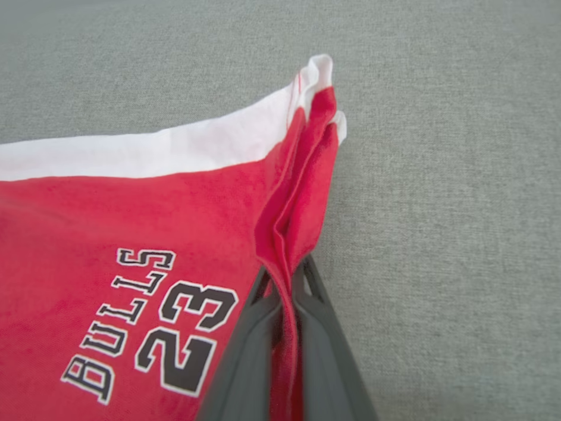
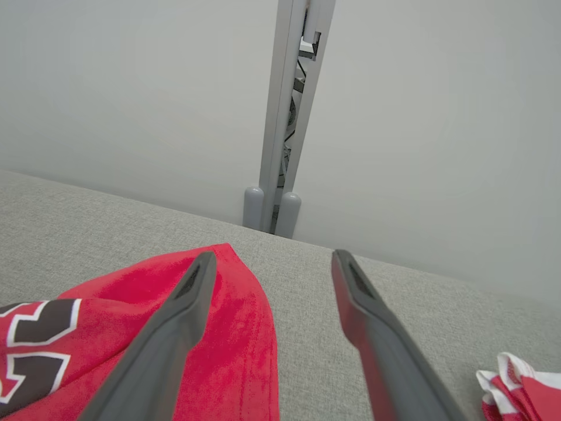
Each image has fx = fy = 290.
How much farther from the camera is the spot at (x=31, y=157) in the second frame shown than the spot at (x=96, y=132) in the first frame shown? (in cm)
44.0
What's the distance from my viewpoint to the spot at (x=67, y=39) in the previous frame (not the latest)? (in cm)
25.0
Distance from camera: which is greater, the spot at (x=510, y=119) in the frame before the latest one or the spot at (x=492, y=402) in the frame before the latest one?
spot at (x=510, y=119) in the frame before the latest one
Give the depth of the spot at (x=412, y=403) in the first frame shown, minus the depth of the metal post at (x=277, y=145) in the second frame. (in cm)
-41.5
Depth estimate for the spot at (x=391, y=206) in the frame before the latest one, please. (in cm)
13.7
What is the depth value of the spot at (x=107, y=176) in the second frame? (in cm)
62.6
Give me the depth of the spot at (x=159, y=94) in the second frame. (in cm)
50.4
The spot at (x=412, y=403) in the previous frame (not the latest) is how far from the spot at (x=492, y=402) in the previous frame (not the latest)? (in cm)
2.9
